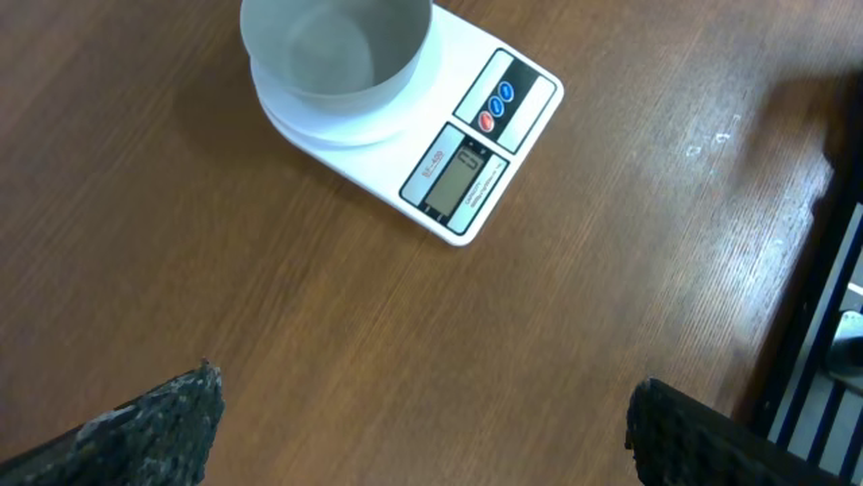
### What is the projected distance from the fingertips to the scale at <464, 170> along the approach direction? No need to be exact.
24 centimetres.

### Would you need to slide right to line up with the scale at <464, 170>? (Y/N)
Y.

